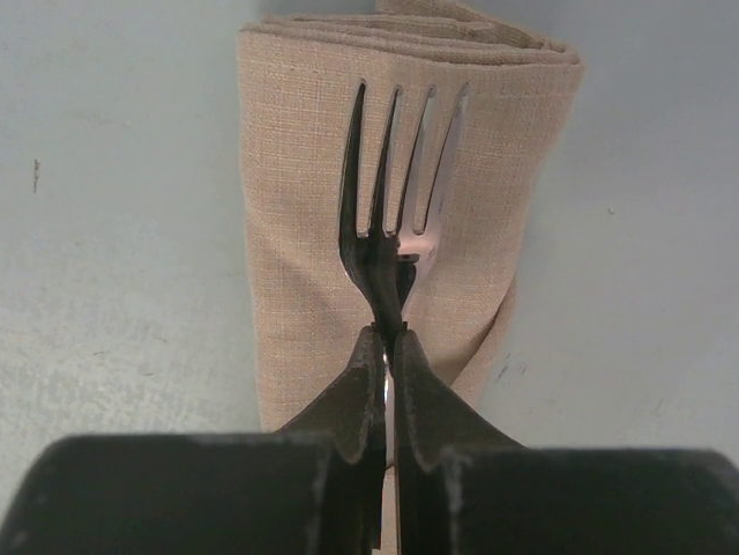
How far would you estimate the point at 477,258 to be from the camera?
0.551ft

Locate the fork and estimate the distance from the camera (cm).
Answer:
(378, 254), 14.4 cm

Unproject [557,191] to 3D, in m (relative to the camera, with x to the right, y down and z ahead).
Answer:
(0.072, -0.033, 0.187)

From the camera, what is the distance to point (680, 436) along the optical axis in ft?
0.819

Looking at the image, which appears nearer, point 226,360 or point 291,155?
point 291,155

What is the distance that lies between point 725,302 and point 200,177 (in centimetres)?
23.0

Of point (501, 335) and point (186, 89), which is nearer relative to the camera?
point (186, 89)

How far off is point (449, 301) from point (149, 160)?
0.110m

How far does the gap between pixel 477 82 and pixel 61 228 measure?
142mm

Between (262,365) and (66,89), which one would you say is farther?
(262,365)

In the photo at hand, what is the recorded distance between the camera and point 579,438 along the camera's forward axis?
241 mm

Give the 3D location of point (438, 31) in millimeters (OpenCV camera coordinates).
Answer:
(21, -73, 147)

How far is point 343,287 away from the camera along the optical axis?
16.7 cm

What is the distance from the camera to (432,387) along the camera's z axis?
9.5 centimetres

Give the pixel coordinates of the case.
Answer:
(289, 231)

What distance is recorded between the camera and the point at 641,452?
0.032 metres

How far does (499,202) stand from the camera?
0.159 meters

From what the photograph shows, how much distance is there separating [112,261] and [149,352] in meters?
0.038

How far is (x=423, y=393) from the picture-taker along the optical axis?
0.303ft
